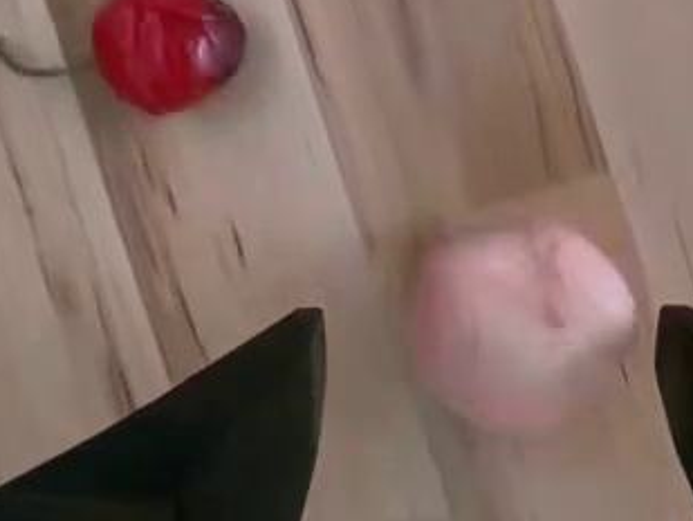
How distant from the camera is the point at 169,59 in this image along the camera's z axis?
117 millimetres

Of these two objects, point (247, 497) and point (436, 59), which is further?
point (436, 59)

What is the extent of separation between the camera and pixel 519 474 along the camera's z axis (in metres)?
0.126

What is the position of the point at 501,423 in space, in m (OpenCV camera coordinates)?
(0.022, 0.023, 0.104)

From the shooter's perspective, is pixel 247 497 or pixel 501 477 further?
pixel 501 477

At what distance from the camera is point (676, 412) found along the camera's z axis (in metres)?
0.095

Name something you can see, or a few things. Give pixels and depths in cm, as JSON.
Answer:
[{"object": "pale pink toy fruit", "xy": [523, 322], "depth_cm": 9.9}]

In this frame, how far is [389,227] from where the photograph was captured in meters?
0.127

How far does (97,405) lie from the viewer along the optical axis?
0.147m

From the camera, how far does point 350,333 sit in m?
0.131

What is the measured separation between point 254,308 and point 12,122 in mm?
60

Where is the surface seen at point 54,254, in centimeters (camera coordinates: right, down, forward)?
(-5.5, -0.1, 14.6)

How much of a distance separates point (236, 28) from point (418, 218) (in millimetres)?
44

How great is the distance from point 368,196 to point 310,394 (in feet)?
0.136

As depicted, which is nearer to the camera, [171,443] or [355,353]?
[171,443]

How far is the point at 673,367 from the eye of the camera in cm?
9.5

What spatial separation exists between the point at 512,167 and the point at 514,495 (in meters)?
0.057

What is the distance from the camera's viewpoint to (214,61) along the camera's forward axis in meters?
0.119
